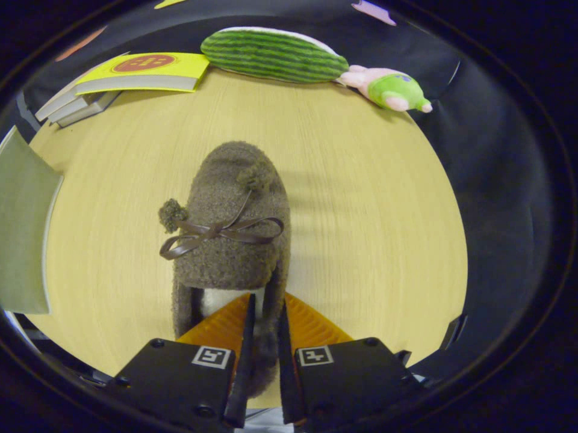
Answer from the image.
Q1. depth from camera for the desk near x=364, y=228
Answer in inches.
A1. Somewhere near 8.4 in.

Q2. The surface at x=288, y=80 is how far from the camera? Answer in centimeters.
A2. That's 29.9 cm.

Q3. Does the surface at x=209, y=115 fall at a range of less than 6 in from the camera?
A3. No

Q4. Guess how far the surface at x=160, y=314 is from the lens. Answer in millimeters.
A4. Its depth is about 125 mm.

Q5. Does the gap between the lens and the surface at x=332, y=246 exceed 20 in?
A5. No

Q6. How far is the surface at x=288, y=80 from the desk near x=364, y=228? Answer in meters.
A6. About 0.352 m.

